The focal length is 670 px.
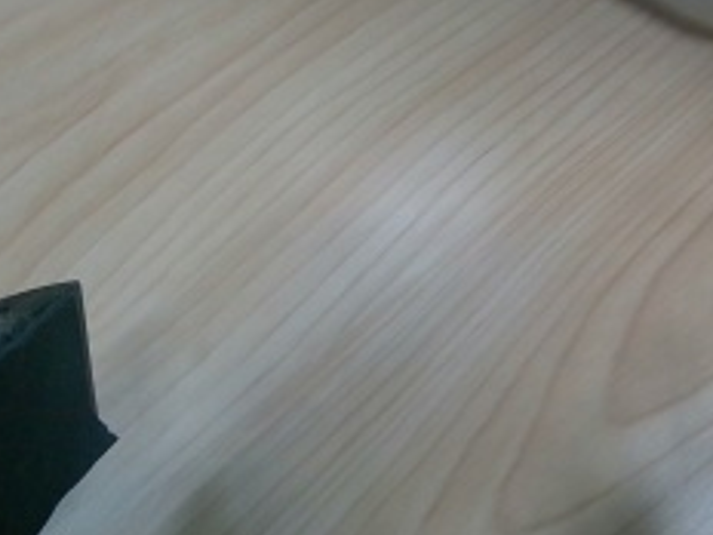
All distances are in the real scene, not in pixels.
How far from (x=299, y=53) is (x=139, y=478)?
0.11 m

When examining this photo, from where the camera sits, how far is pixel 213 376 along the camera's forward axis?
125 mm

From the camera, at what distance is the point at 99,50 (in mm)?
173

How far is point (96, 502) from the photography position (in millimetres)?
113

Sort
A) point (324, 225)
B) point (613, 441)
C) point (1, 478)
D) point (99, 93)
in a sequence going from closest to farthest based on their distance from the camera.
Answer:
point (1, 478)
point (613, 441)
point (324, 225)
point (99, 93)

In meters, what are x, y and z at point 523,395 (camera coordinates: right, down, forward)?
(0.031, 0.023, 0.121)

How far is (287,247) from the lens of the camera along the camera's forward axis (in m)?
0.14

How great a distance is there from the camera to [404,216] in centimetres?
14.3

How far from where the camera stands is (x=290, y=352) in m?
0.13

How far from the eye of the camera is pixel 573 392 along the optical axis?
0.12 m

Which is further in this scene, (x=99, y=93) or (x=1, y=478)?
(x=99, y=93)

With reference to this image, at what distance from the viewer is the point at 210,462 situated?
116 mm

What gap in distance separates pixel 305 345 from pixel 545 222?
0.06m

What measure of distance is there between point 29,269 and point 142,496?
2.20 inches

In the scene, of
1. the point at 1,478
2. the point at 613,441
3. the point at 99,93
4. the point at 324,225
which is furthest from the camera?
the point at 99,93

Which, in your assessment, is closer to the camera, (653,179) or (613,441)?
(613,441)

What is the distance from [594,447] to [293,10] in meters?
0.13

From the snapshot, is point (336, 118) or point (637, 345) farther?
point (336, 118)

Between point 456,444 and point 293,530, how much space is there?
0.03 meters

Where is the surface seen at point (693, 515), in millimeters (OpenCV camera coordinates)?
(56, 41, 109)

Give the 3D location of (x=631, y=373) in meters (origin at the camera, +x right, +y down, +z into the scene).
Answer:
(0.051, 0.020, 0.123)

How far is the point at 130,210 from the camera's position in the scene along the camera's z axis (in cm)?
14.6

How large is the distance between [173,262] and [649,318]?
0.10m
